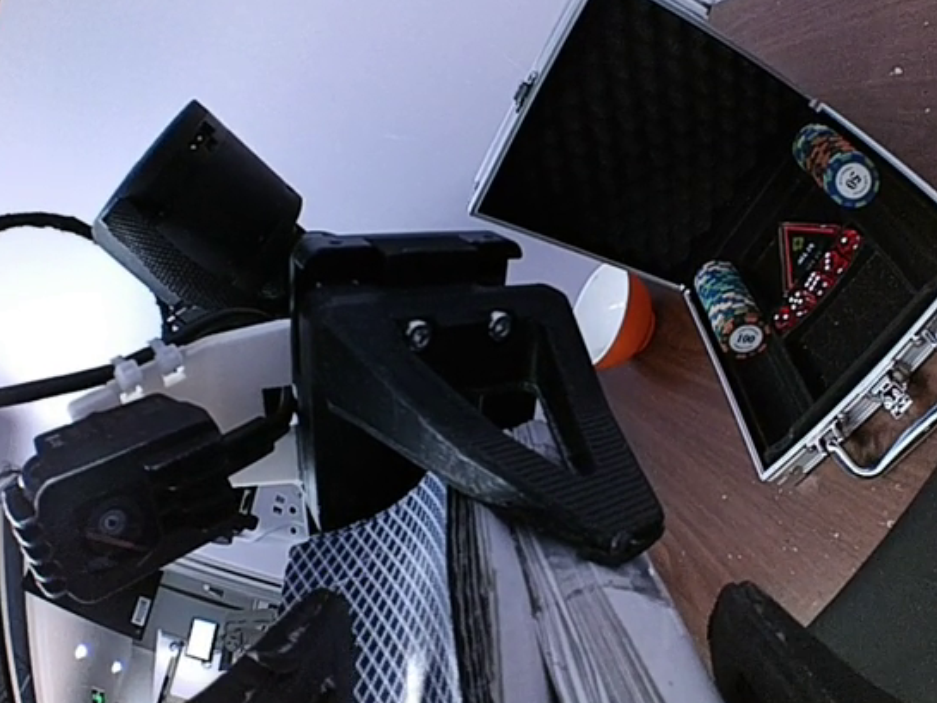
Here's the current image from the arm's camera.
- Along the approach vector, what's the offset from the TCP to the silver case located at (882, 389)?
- 18.3 cm
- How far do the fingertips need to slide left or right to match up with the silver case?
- right 20.4 cm
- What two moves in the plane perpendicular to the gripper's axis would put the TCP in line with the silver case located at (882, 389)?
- right 20.4 cm; down 6.9 cm
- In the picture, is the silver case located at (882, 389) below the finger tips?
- no
